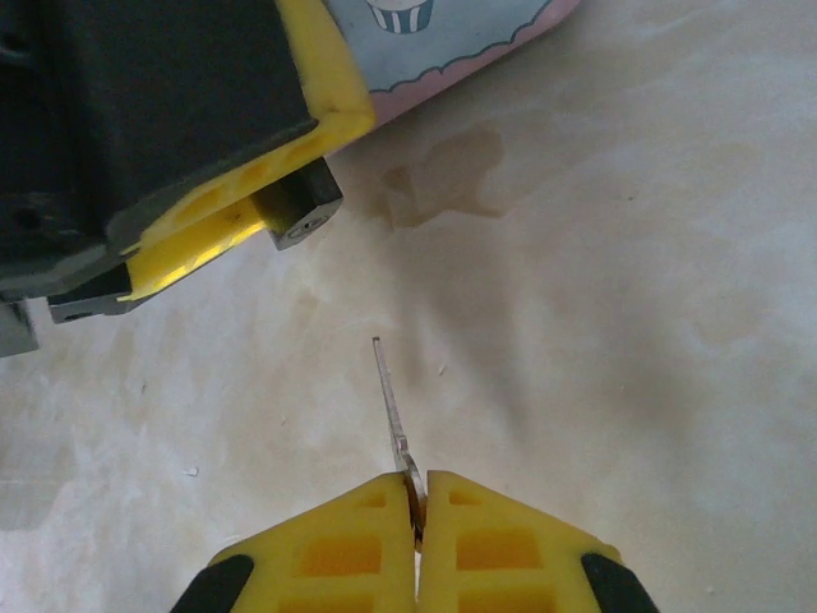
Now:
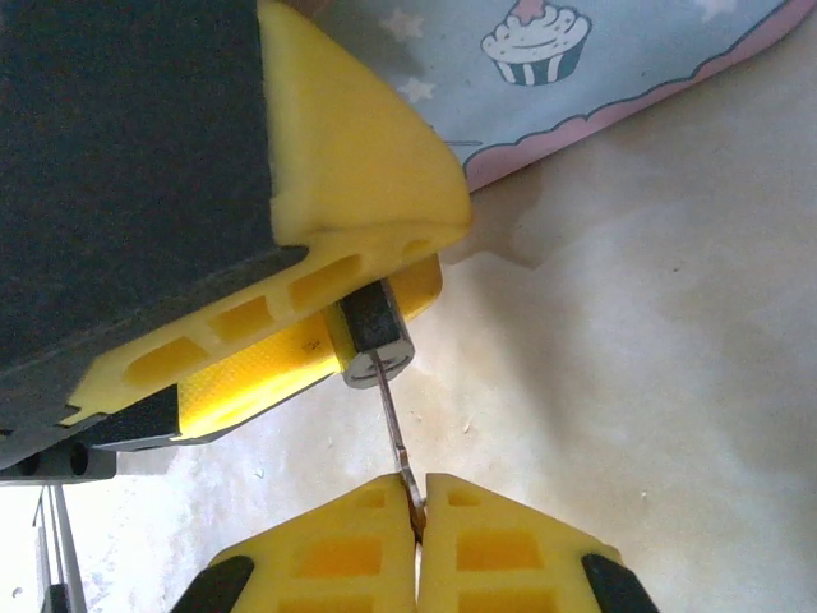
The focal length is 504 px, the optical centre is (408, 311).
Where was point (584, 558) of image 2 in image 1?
on the gripper
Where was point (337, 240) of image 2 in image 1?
moved
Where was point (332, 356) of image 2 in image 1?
moved
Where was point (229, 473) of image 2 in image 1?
[150, 482]
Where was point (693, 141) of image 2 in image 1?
[634, 98]
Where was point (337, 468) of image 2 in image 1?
[293, 442]
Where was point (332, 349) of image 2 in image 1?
moved
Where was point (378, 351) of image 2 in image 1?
moved
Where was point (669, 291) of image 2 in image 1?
[627, 216]
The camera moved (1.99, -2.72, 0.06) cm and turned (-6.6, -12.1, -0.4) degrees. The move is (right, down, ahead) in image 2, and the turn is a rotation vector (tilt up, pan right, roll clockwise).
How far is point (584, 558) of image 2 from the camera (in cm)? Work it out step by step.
Match in image 1: it moves with the camera, so can't triangulate
Depth ~ 6.3 cm
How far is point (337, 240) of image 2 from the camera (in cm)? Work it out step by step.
Match in image 1: it moved, so can't triangulate
Depth ~ 6.0 cm
